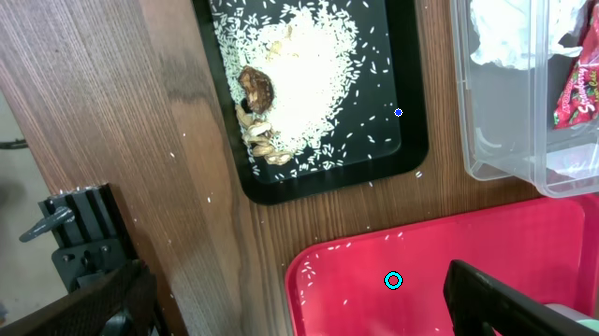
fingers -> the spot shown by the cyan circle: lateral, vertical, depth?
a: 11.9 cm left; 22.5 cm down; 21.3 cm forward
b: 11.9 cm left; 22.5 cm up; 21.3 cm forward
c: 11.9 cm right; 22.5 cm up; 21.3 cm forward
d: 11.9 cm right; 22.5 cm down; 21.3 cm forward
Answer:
d: 11.9 cm right; 22.5 cm down; 21.3 cm forward
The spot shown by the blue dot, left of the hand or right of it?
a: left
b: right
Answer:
b: right
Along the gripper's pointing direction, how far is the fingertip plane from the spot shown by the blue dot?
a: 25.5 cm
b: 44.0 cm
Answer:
a: 25.5 cm
